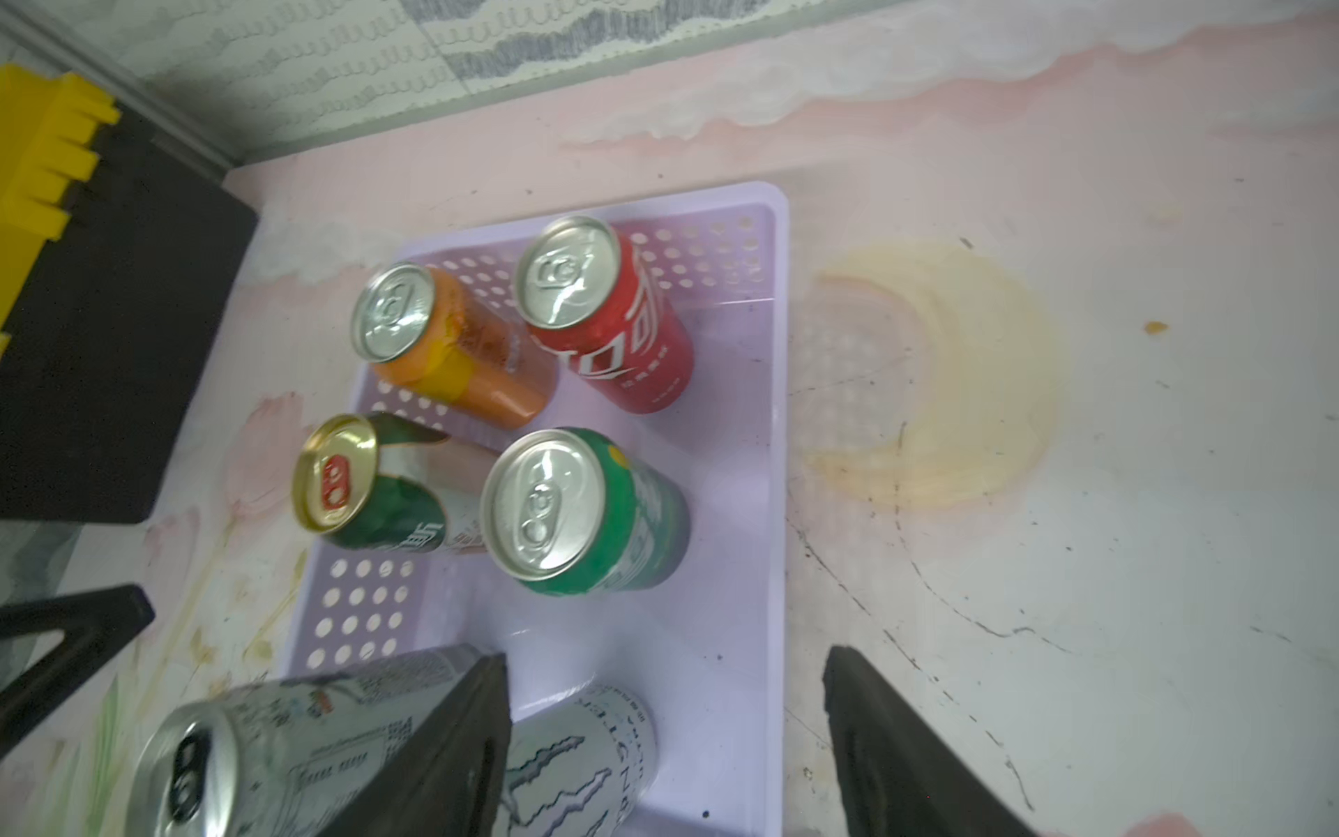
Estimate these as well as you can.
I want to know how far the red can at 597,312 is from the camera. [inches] ~8.0 inches
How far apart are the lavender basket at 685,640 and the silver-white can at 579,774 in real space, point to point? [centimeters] ~9.0 centimeters
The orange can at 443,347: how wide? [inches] ~2.2 inches
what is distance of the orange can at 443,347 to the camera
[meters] ~0.242 meters
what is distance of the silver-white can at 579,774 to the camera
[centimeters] ~18.4 centimeters
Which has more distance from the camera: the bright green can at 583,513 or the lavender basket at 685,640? the lavender basket
